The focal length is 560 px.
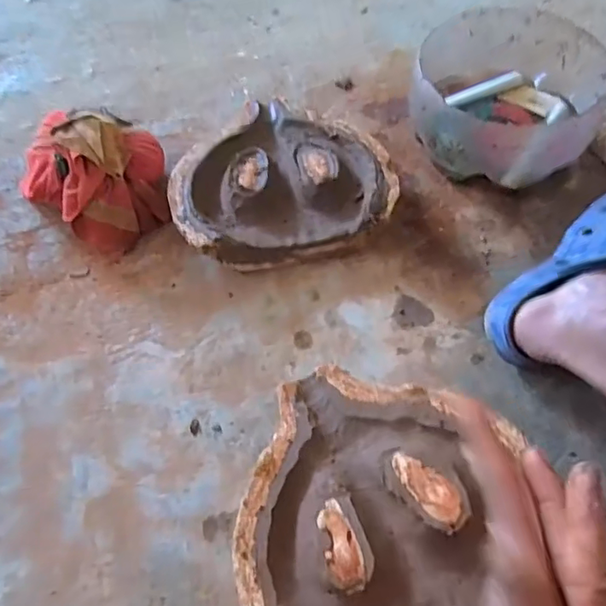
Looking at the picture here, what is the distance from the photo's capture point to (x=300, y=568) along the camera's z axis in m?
0.488

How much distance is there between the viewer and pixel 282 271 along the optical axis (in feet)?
2.255

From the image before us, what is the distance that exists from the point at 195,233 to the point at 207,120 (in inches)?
10.33

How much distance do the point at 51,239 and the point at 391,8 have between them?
0.690 meters

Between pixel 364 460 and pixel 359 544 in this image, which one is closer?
pixel 359 544

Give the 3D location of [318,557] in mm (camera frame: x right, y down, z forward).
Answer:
(14, 218, 481)

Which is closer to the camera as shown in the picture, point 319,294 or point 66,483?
point 66,483

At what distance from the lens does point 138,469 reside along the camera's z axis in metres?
0.577

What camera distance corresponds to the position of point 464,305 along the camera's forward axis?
653mm

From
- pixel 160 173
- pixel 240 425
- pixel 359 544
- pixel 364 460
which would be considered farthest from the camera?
pixel 160 173

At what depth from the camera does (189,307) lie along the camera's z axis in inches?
26.51

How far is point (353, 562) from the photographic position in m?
0.473

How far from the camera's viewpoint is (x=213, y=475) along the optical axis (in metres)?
0.572

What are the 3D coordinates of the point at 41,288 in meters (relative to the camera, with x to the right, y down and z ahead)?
(-0.326, -0.019, 0.699)

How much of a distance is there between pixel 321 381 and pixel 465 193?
13.65 inches

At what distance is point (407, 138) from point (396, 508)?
1.696ft

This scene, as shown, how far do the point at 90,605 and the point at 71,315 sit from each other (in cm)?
32.0

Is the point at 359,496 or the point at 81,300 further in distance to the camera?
the point at 81,300

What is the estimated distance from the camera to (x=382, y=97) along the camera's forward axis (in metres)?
0.842

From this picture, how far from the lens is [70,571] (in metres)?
0.530

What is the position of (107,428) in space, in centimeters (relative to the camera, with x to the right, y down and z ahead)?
(-20.8, 13.3, 59.8)

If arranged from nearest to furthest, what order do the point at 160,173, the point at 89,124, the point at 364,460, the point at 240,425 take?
the point at 364,460
the point at 240,425
the point at 89,124
the point at 160,173

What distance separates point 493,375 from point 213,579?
352mm
